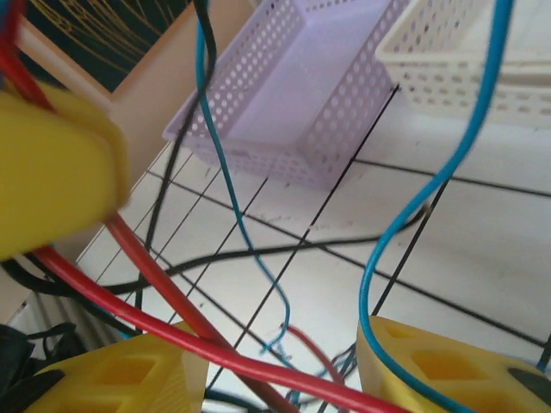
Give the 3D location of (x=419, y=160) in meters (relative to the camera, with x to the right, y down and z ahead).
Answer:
(0.132, -0.045, 0.309)

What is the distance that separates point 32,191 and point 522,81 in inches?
11.20

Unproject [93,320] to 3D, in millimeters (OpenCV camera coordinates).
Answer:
(-246, 149, 456)

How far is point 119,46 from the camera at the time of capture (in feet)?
2.02

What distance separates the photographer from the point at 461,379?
68 millimetres

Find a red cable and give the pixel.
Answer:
(216,357)

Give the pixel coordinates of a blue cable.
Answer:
(423,194)

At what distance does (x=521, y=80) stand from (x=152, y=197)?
495mm

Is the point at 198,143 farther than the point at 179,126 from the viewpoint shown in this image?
No

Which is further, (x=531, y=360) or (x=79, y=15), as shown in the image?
(x=79, y=15)

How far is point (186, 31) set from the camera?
688 millimetres

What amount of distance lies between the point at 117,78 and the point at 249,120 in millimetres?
299

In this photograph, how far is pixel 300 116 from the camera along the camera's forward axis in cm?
44.5

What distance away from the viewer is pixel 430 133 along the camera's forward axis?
0.32 meters

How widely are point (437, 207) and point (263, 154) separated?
157 millimetres

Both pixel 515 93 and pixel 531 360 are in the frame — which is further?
pixel 515 93

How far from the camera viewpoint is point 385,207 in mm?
303

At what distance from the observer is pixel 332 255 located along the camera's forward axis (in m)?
0.31

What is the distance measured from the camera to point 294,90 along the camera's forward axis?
0.49m
